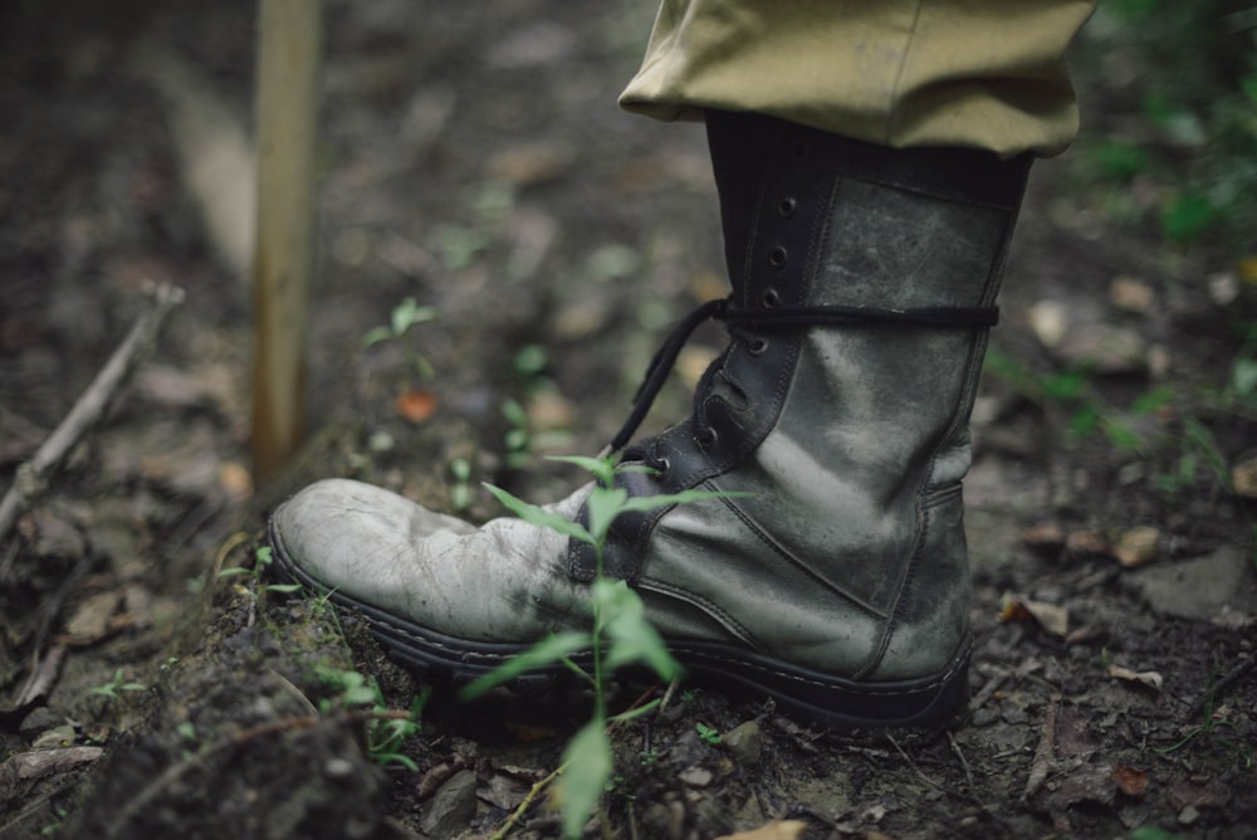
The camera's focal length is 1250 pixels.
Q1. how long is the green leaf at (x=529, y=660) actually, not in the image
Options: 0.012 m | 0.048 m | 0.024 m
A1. 0.048 m

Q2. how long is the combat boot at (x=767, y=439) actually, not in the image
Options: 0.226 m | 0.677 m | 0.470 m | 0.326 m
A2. 0.326 m

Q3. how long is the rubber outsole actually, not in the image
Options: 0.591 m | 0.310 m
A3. 0.310 m

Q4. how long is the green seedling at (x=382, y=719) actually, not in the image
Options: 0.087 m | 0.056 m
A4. 0.056 m

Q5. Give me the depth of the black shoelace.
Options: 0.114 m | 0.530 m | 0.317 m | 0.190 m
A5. 0.530 m

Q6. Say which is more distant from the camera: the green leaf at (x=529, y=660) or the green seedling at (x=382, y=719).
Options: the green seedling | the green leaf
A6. the green seedling

